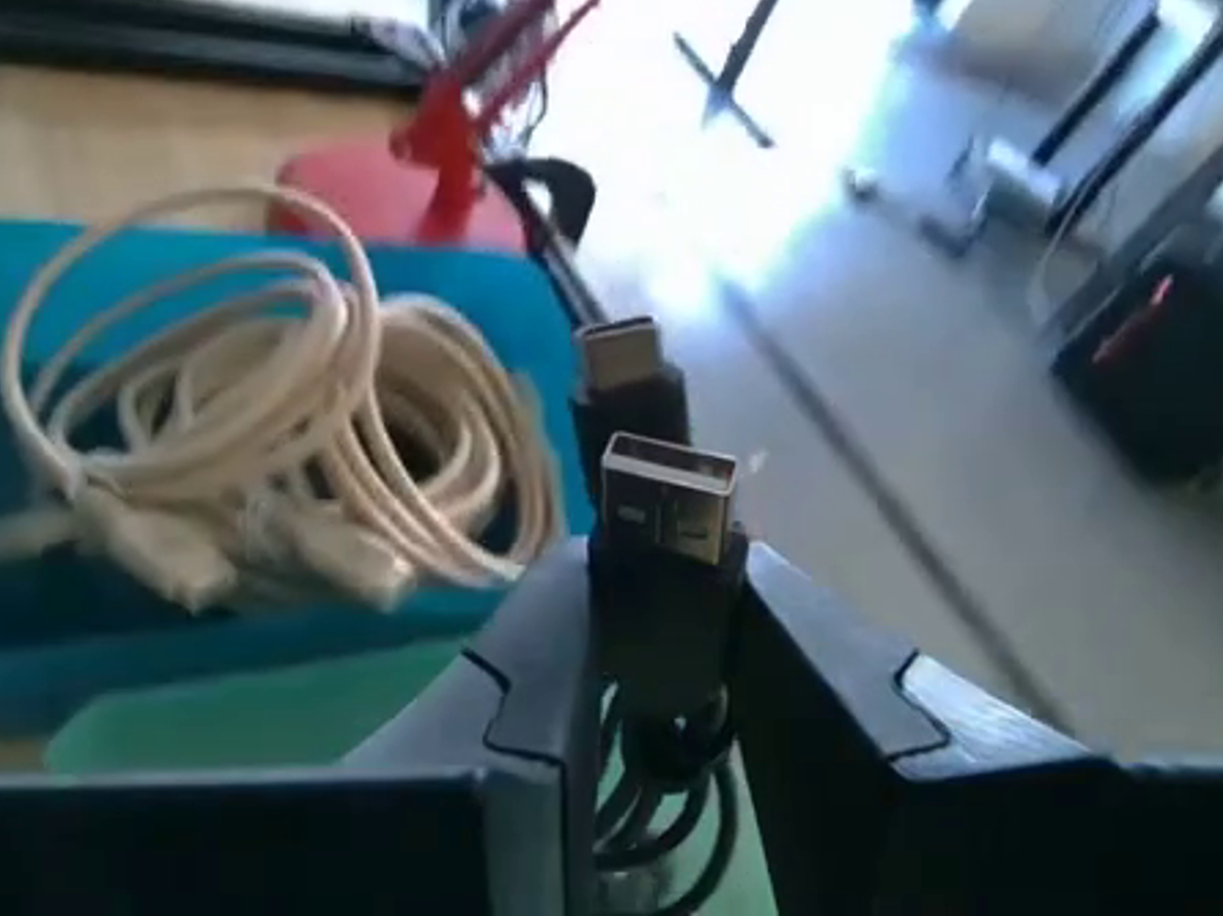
the depth move for the small silvery USB port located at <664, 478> to reach the blue bin located at <26, 656>, relative to the camera, is farther
For the blue bin located at <26, 656> to get to the small silvery USB port, it must be dragged across the image to the right.
The answer for where the blue bin located at <26, 656> is vertically in the image relative to the small silvery USB port is down.
